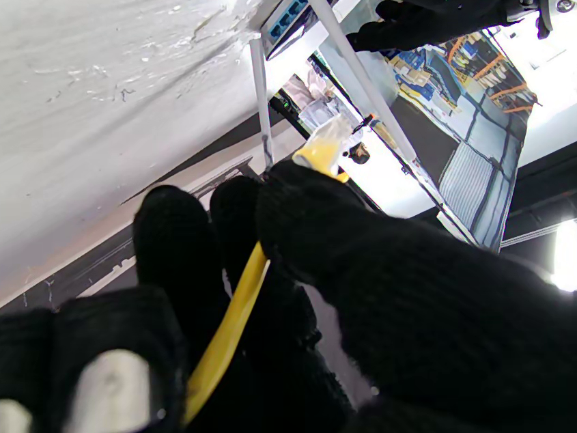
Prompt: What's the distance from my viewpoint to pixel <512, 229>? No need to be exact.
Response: 15 ft.

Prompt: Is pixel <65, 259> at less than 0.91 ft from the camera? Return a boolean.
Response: False

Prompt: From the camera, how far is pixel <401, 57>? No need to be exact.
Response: 7 ft.

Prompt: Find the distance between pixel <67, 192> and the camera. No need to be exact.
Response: 1 ft.

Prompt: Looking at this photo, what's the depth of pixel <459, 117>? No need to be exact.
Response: 7 ft.

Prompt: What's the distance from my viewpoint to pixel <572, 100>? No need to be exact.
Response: 13 ft.

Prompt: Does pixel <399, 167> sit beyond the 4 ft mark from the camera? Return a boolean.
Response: True

